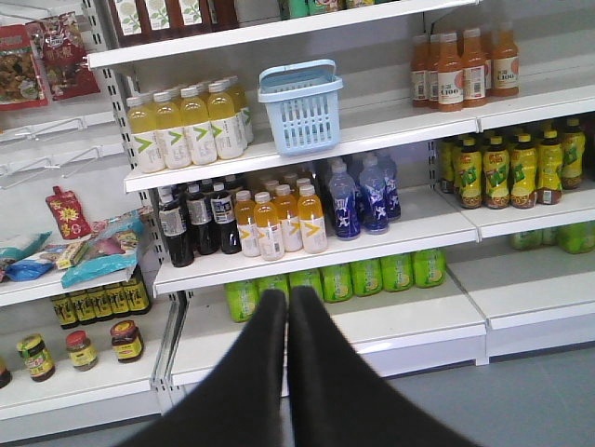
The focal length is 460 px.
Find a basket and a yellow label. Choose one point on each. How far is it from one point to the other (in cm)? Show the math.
Basket: pixel (300, 98), depth ≈ 103.0 cm
Yellow label: pixel (125, 351), depth ≈ 132.8 cm
Difference across the image ≈ 82.6 cm
Depth difference = 132.8 - 103.0 = 29.8 cm
Total distance = √(difference across the image² + depth difference²) = √(82.6² + 29.8²) = 87.8 cm
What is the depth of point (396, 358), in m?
1.308
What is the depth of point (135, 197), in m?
1.503
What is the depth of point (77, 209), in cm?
148.9
